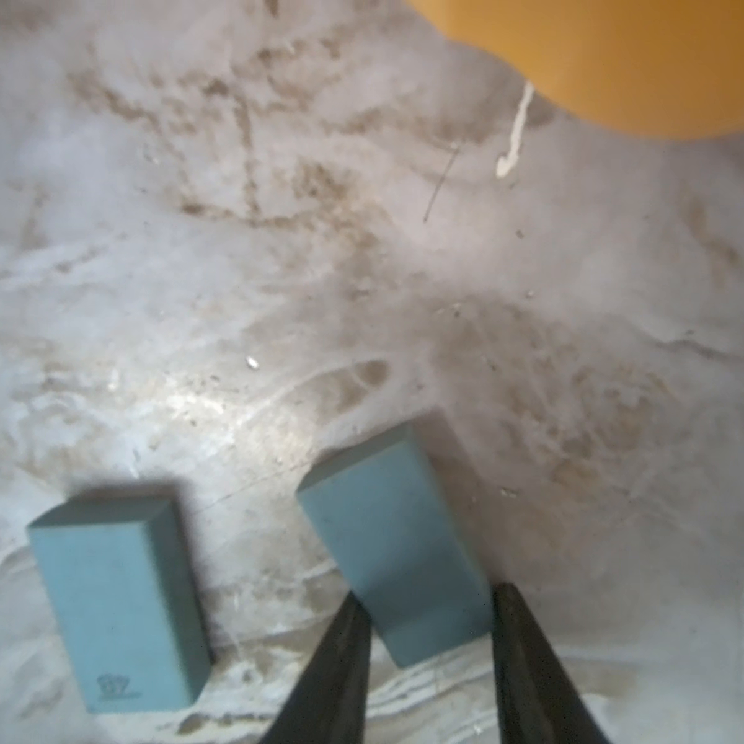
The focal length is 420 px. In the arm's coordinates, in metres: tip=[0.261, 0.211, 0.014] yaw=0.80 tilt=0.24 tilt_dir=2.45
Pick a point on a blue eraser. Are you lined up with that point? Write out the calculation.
Blue eraser: at (109, 546)
Going straight down, the gripper lands at: (436, 608)
Error right in the image ≈ -0.063 m
Error up in the image ≈ 0.022 m
Image right, in the arm's axes = (cos(yaw), sin(yaw)) = (cos(0.80), sin(0.80)) = (0.697, 0.717)
Image up, in the arm's axes = (-sin(yaw), cos(yaw)) = (-0.717, 0.697)
Move = error right * image right + error up * image up = -0.063 * (0.697, 0.717) + 0.022 * (-0.717, 0.697) = (-0.060, -0.030) m
New position = tip + move = (0.261, 0.211) + (-0.060, -0.030) = (0.201, 0.181) m
Distance to move = sqrt((-0.060)^2 + (-0.030)^2) = 0.067 m
Lined up (within 0.02 m)? 0.067 >= 0.02, so no
